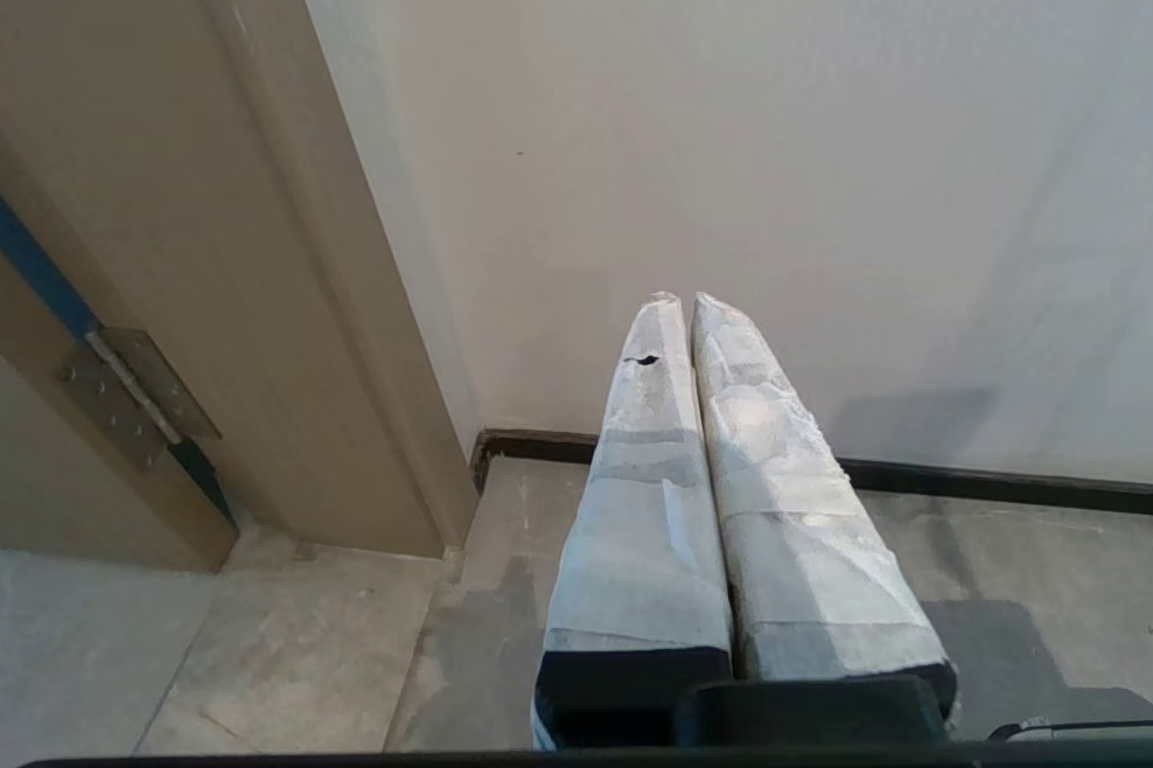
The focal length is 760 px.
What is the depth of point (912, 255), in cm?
67.0
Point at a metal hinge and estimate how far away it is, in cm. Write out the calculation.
Pixel: (130, 392)
Endpoints: (98, 425), (173, 371)
Size in the image = √((173 - 98)² + (425 - 371)²) = 92 px
Real size ≈ 8.7 cm
Depth = focal length · real size / size in the image = 760 · 8.7 / 92 = 71.9 cm
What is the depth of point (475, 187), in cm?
68.6
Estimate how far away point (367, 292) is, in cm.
60.8
